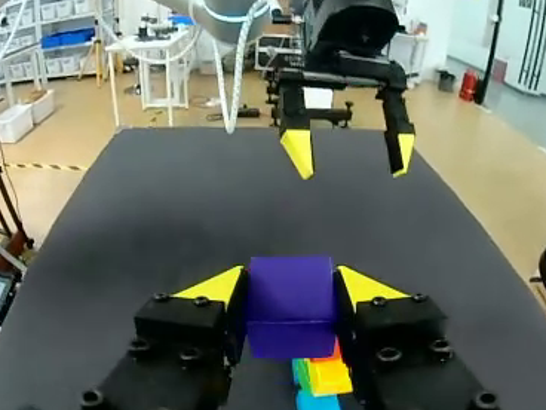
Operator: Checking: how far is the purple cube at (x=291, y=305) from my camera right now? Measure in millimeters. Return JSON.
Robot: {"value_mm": 95}
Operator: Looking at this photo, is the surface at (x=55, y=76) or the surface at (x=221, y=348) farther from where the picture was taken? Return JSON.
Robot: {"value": "surface at (x=55, y=76)"}
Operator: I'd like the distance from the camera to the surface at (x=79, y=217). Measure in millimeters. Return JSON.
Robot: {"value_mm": 418}
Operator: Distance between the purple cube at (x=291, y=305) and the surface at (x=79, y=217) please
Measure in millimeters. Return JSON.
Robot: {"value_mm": 443}
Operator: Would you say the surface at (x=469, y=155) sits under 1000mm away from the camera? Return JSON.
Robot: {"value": false}
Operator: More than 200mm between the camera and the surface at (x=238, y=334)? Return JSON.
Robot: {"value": false}
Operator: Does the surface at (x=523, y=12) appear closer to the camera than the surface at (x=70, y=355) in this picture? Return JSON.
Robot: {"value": false}
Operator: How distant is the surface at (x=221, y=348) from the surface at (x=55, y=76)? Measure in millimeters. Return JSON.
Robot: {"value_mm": 5040}
